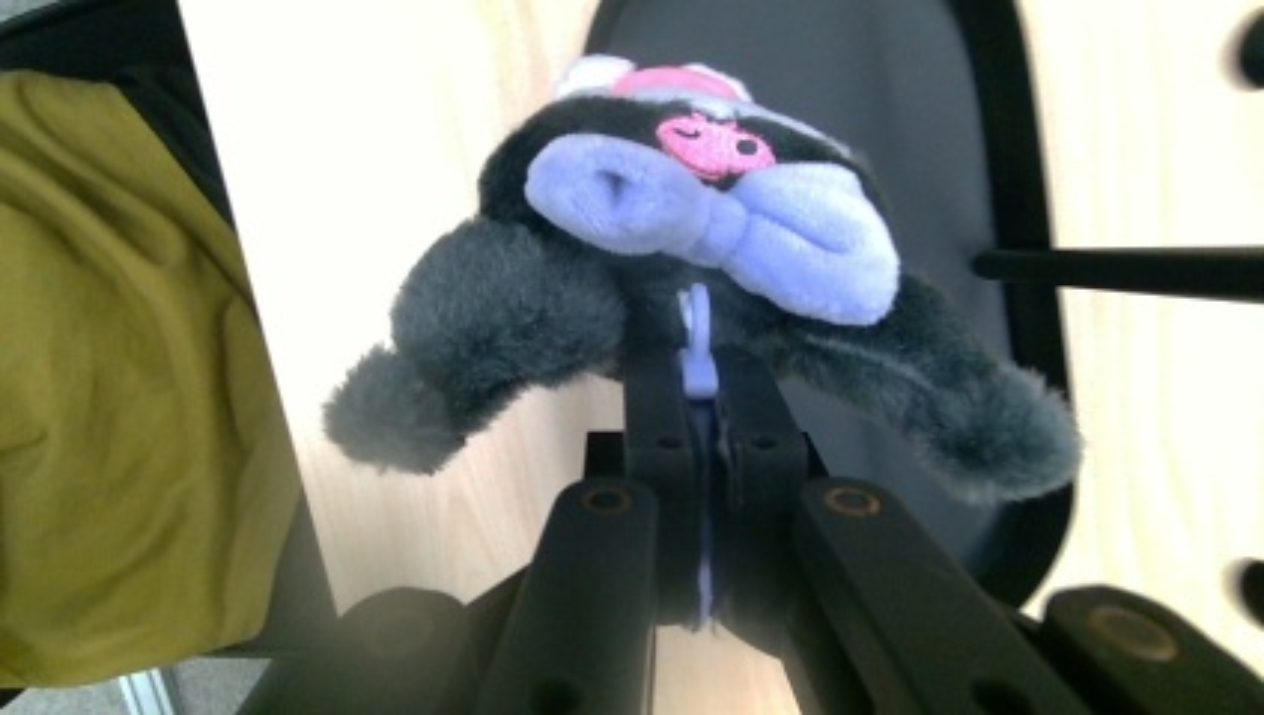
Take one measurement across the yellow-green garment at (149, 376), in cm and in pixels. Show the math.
True size: about 32.0 cm
Opposite edges: (149, 129), (149, 665)
Size in pixels = 665 - 129 = 536 px
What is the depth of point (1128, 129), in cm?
24.0
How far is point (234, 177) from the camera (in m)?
0.28
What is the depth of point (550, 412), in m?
0.28
